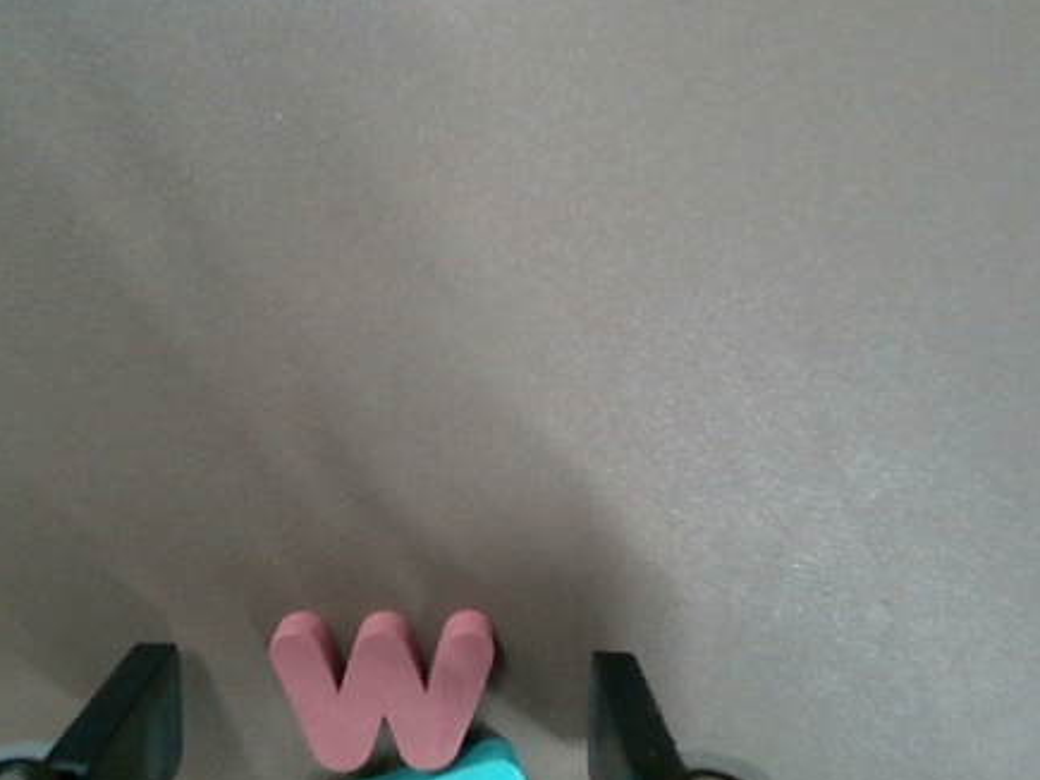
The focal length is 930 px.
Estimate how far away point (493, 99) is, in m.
0.143
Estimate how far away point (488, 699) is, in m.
0.154
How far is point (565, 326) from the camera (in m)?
0.147
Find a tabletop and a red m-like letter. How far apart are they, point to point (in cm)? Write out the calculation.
Tabletop: pixel (436, 139), depth ≈ 14.4 cm
Red m-like letter: pixel (383, 680), depth ≈ 14.7 cm
Gap across the image ≈ 8.5 cm
Depth gap = 14.7 - 14.4 = 0.3 cm
Total distance = √(gap across the image² + depth gap²) = √(8.5² + 0.3²) = 8.5 cm
